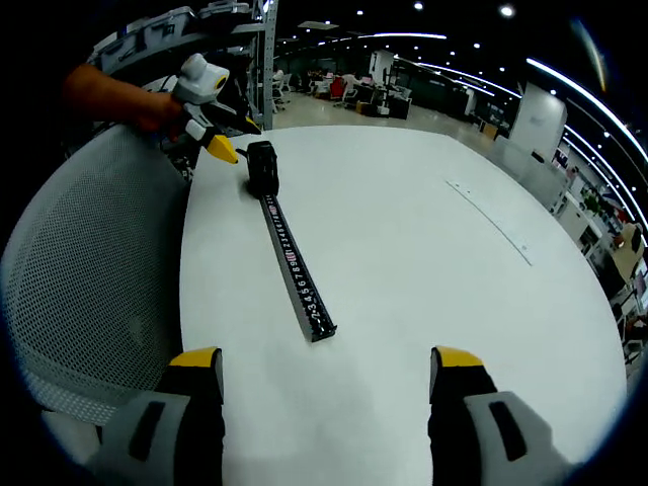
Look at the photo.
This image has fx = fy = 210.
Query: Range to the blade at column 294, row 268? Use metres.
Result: Estimated at 0.237 m.
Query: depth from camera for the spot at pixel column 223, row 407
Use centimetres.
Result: Somewhere near 13.6 cm.
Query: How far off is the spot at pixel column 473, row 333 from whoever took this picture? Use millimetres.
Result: The spot at pixel column 473, row 333 sits about 204 mm away.
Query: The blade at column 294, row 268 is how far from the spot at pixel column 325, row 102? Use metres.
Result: Close to 5.444 m.
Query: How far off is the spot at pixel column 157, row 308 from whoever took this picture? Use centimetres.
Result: Looks like 18.4 cm.
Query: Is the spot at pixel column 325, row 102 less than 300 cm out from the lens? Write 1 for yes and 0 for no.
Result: 0
